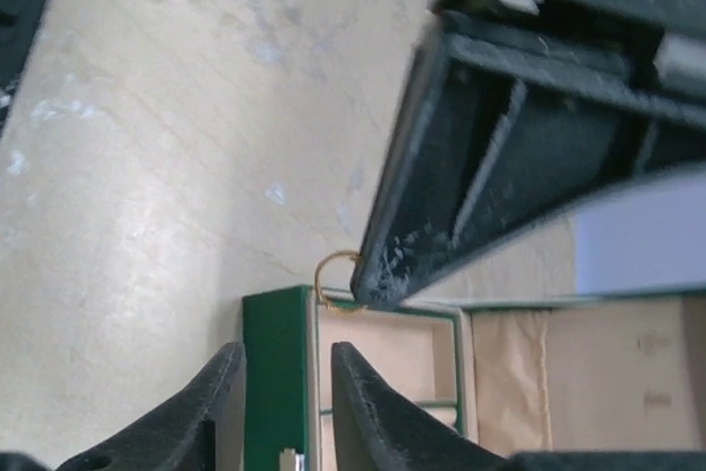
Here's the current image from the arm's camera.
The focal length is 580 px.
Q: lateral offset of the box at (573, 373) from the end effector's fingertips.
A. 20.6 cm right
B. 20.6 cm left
A
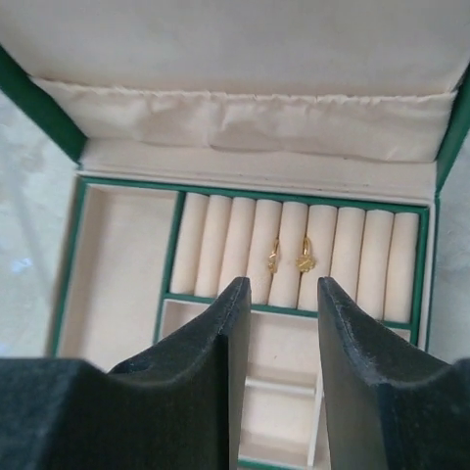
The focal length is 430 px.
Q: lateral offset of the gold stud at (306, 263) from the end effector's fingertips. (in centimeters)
1.2 cm right.
